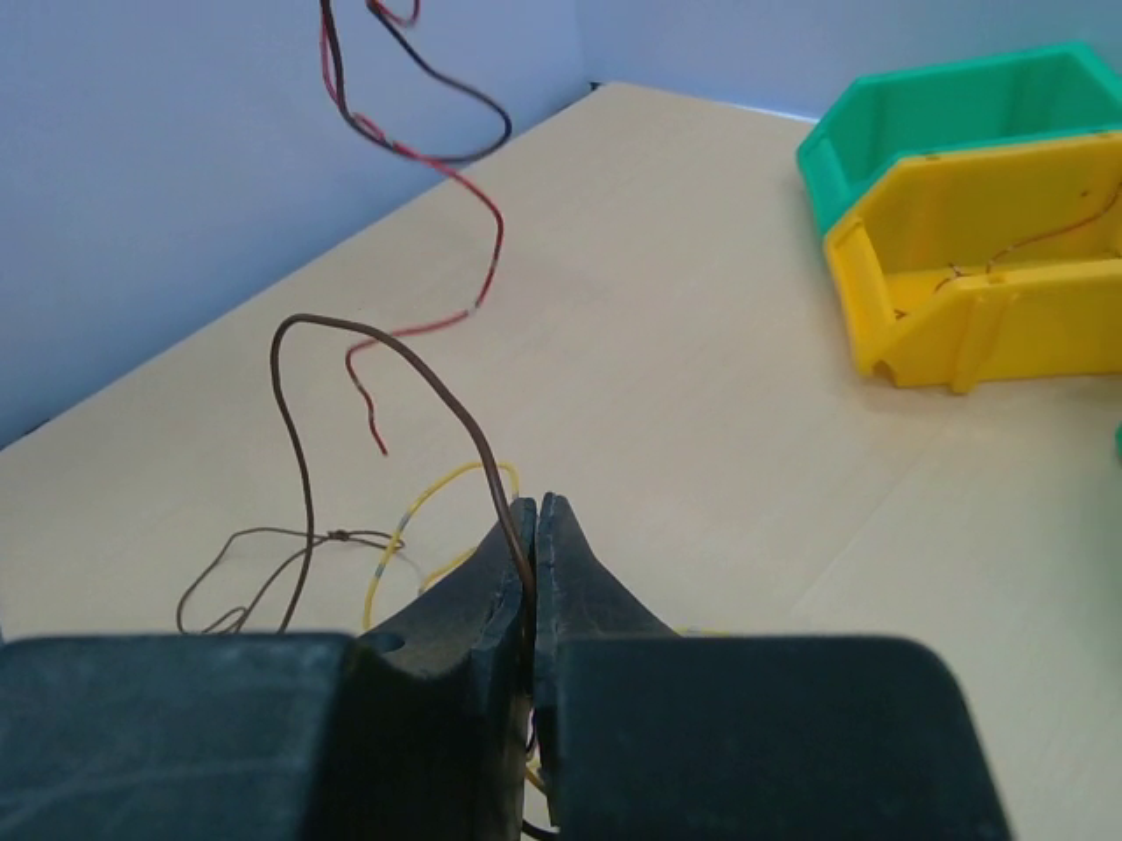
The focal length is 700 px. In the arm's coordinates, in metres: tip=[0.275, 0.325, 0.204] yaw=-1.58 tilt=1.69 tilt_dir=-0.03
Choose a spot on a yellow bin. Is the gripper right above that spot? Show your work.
Yellow bin: pixel (937, 246)
Where the gripper would land: (644, 801)
Error right in the image: about 0.212 m
Error up in the image: about 0.290 m
Image right, in the arm's axes = (cos(yaw), sin(yaw)) = (cos(-1.58), sin(-1.58)) = (-0.009, -1.000)
Image up, in the arm's axes = (-sin(yaw), cos(yaw)) = (1.000, -0.009)
Move = error right * image right + error up * image up = 0.212 * (-0.009, -1.000) + 0.290 * (1.000, -0.009) = (0.288, -0.215) m
Target = tip + move = (0.275, 0.325) + (0.288, -0.215) = (0.563, 0.110) m
Length of the move = sqrt(0.288^2 + (-0.215)^2) = 0.359 m
Lined up (within 0.02 m)? 0.359 >= 0.02, so no
